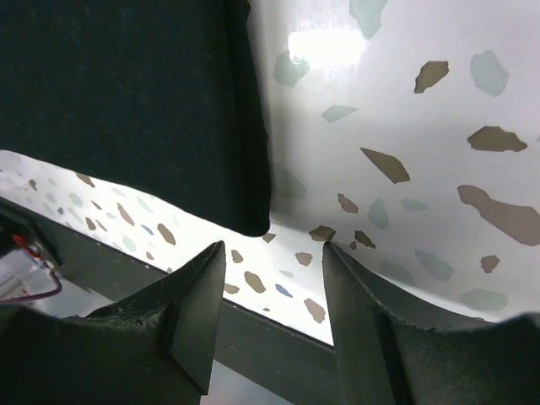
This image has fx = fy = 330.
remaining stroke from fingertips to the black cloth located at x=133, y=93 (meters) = 0.037
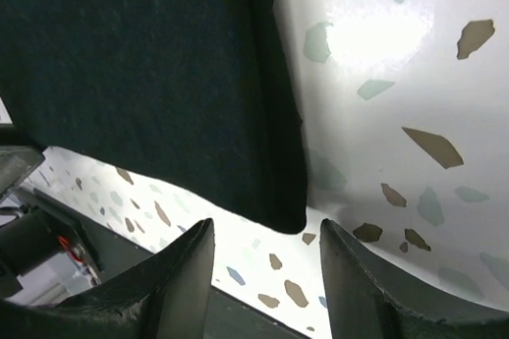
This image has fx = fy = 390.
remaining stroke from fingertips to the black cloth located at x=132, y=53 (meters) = 0.063
